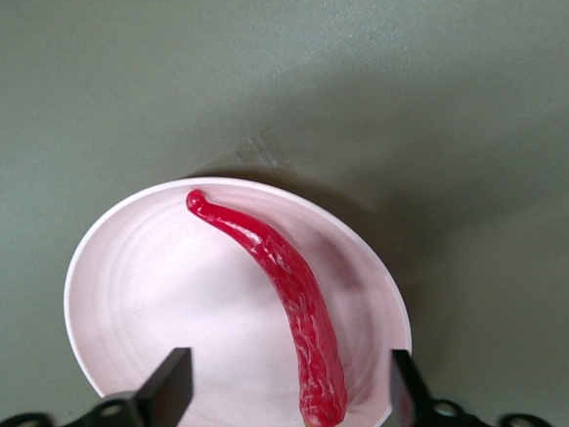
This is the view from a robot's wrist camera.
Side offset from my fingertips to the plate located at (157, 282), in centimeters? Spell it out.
eight centimetres left
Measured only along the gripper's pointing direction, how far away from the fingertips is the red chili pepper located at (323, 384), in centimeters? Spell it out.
four centimetres
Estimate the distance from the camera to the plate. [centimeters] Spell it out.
twenty-three centimetres
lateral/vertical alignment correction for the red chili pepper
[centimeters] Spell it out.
one centimetre right, then three centimetres down
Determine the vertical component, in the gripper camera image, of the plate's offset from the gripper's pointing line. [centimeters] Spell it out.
two centimetres up
